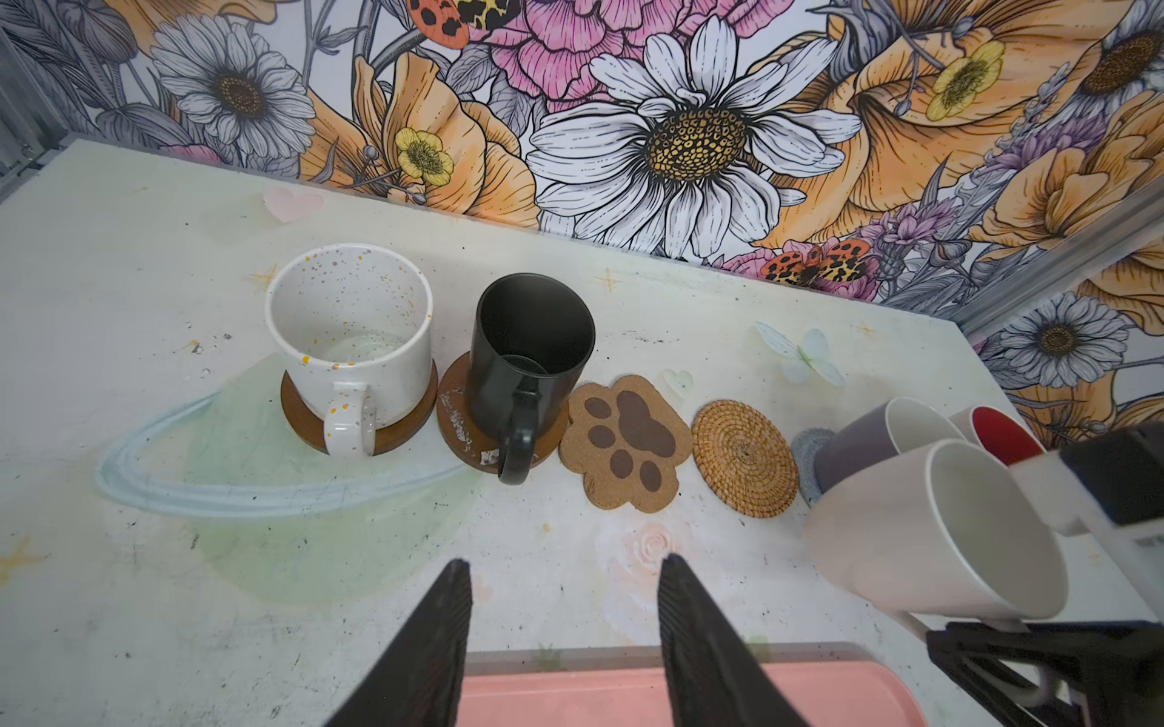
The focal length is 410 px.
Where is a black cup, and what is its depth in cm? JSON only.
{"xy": [531, 349], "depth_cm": 34.3}
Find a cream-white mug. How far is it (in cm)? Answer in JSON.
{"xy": [349, 296], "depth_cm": 28.7}
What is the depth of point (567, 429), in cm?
34.5
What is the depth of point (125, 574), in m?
0.229
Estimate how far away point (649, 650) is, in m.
0.278
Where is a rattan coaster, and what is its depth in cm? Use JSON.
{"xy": [745, 463], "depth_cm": 37.9}
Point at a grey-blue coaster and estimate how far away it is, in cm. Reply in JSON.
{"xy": [810, 440], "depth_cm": 41.4}
